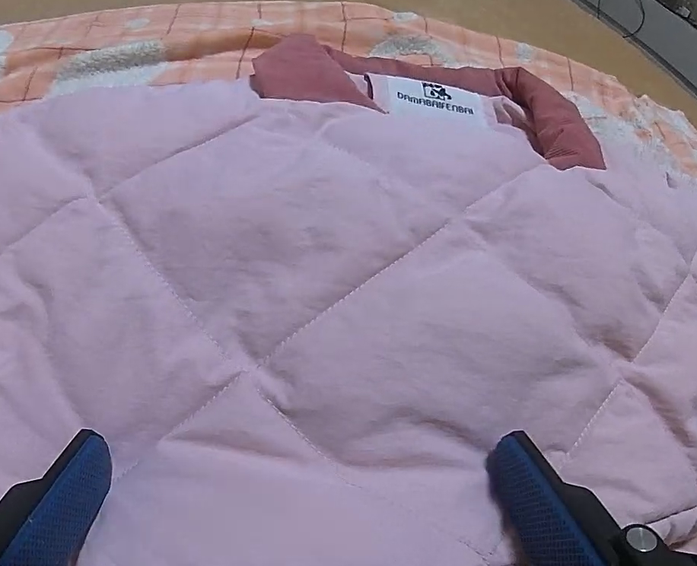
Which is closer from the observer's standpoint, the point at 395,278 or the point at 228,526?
the point at 228,526

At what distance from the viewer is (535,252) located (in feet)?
0.45

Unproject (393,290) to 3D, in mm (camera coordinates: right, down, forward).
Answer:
(12, 2, 121)

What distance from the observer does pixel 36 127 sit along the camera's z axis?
14.0 centimetres

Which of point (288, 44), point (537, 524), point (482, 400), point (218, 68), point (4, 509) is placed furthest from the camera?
point (218, 68)

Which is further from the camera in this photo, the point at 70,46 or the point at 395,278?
the point at 70,46

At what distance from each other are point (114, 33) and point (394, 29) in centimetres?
25.2

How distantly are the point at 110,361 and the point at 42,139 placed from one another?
9.6cm

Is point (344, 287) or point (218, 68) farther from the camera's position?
point (218, 68)

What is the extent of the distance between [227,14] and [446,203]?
361 millimetres

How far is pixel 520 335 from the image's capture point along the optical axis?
0.12 metres

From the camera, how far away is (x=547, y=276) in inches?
5.23

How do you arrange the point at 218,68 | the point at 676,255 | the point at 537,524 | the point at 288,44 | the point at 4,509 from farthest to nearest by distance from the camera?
the point at 218,68, the point at 288,44, the point at 676,255, the point at 537,524, the point at 4,509

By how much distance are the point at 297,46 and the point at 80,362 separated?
249mm

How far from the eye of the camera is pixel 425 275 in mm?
125

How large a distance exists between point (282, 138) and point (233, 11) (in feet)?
1.10

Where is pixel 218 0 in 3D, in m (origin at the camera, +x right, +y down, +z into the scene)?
(-0.129, -0.302, 0.418)

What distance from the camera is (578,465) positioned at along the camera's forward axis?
10.7cm

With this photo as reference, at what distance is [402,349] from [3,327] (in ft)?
0.34

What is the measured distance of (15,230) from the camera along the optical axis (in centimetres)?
11.2

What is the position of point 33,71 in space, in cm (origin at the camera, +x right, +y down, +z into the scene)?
(-23.9, -17.2, 27.8)

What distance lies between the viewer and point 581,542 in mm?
68

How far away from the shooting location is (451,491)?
10.2 centimetres
